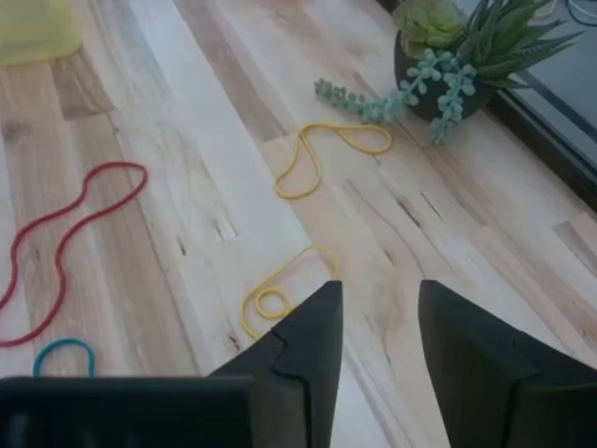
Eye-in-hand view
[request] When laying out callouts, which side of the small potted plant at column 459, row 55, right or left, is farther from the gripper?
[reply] Right
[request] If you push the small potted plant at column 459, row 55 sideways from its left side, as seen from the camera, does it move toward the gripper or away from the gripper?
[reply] Away from the gripper
